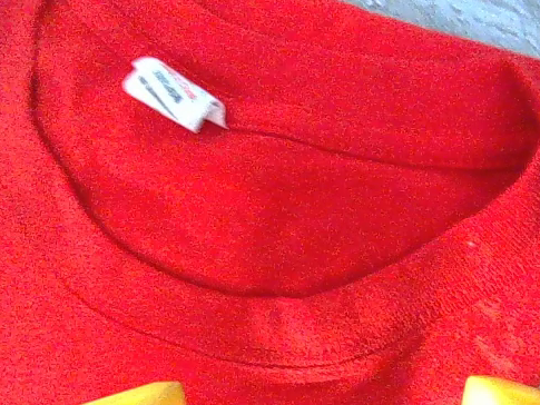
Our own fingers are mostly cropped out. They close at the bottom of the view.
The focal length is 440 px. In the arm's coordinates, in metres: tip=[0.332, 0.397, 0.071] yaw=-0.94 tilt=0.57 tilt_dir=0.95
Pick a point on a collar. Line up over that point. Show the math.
Collar: at (296, 325)
Where the gripper would land: (344, 372)
Gap right in the image: about -0.014 m
Gap up in the image: about 0.013 m
Image right, in the arm's axes = (cos(yaw), sin(yaw)) = (cos(-0.94), sin(-0.94)) = (0.590, -0.808)
Image up, in the arm's axes = (-sin(yaw), cos(yaw)) = (0.808, 0.590)
Move = gap right * image right + gap up * image up = -0.014 * (0.590, -0.808) + 0.013 * (0.808, 0.590) = (0.002, 0.019) m
Target = tip + move = (0.332, 0.397) + (0.002, 0.019) = (0.334, 0.416) m
Length of the move = sqrt(0.002^2 + 0.019^2) = 0.019 m
Already lined up (within 0.02 m)? 0.019 < 0.02, so yes
